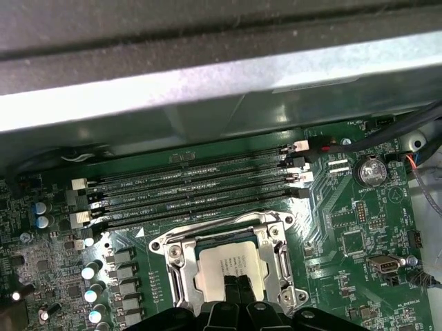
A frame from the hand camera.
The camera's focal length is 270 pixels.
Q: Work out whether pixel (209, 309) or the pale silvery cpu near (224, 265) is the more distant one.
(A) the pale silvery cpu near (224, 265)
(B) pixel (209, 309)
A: (A) the pale silvery cpu near (224, 265)
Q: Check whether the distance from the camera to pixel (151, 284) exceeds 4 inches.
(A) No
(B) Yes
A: (B) Yes
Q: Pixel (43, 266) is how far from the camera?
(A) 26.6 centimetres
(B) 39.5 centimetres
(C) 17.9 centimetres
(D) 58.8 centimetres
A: (C) 17.9 centimetres
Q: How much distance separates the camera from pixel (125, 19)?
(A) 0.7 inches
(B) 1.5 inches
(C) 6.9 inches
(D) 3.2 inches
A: (B) 1.5 inches
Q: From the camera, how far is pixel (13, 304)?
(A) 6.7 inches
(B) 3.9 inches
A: (A) 6.7 inches
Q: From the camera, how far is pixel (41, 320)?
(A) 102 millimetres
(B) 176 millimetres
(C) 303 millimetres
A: (B) 176 millimetres
